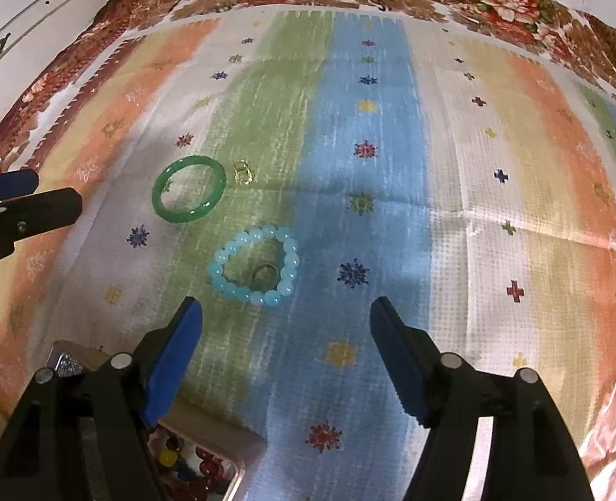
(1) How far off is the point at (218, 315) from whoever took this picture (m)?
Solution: Somewhere near 0.206 meters.
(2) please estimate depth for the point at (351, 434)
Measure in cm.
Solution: Approximately 16.3 centimeters.
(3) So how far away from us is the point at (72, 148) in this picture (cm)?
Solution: 29.8 centimeters, roughly.
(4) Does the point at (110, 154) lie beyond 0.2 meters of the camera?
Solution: yes
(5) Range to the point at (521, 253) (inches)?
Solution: The point at (521, 253) sits about 8.2 inches away.
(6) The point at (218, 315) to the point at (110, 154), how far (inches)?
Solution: I get 9.8 inches.
